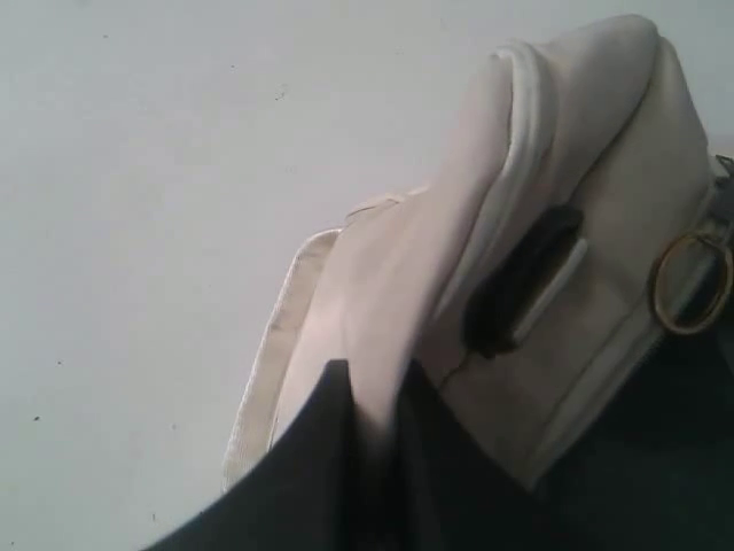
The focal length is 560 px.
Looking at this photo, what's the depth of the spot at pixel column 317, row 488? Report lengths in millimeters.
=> Roughly 72 mm
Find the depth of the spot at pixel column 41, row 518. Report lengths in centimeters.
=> Roughly 28.0 cm
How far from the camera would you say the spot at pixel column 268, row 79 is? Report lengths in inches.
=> Roughly 18.8 in
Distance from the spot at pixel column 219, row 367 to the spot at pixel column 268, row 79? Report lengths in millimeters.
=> Roughly 259 mm
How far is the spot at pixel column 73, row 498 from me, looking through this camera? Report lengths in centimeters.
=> Roughly 28.6 cm
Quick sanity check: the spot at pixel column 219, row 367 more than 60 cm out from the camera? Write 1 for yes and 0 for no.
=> 0
